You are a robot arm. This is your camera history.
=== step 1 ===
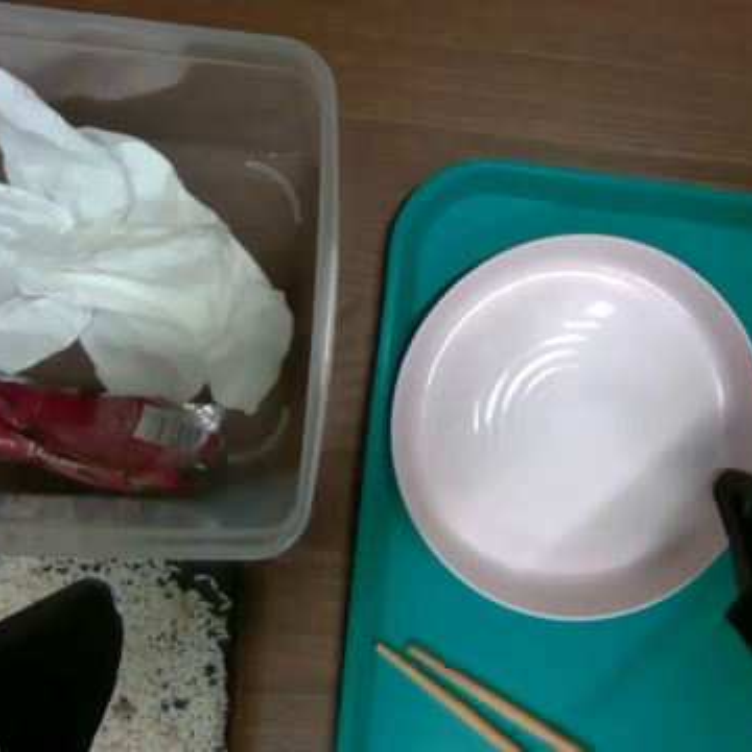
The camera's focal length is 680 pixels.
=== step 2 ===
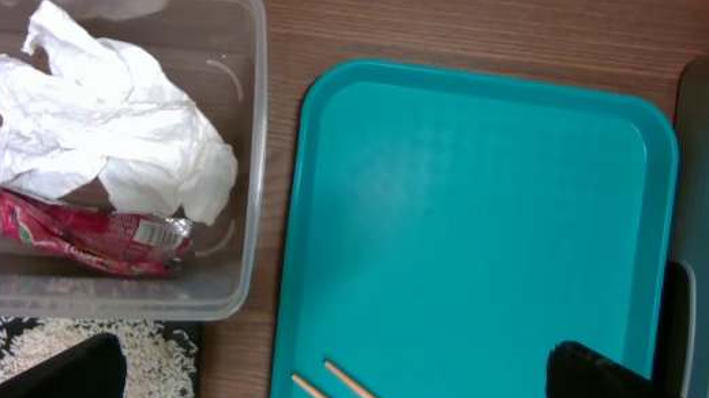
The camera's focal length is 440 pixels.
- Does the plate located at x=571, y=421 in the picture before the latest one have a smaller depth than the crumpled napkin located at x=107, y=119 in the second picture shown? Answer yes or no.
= no
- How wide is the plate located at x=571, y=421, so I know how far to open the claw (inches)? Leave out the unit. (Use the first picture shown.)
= 6.8
